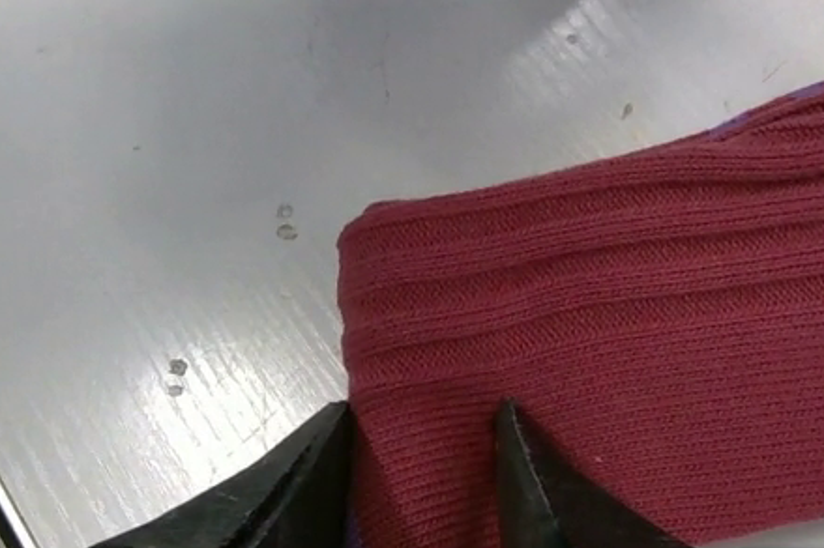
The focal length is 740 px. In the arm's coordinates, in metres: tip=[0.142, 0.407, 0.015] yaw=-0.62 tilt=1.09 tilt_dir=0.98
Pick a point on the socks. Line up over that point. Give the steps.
Socks: pixel (676, 318)
Going straight down, the gripper lands at: (421, 424)
Error right in the picture ≈ 0.048 m
Error up in the picture ≈ 0.018 m
Picture right, in the arm's axes = (cos(yaw), sin(yaw)) = (cos(-0.62), sin(-0.62)) = (0.814, -0.581)
Picture up, in the arm's axes = (-sin(yaw), cos(yaw)) = (0.581, 0.814)
Move = error right * picture right + error up * picture up = 0.048 * (0.814, -0.581) + 0.018 * (0.581, 0.814) = (0.050, -0.013) m
Target = tip + move = (0.142, 0.407) + (0.050, -0.013) = (0.192, 0.394) m
Distance to move = sqrt(0.050^2 + (-0.013)^2) = 0.052 m
Lined up before the move (within 0.02 m)? 0.052 >= 0.02, so no
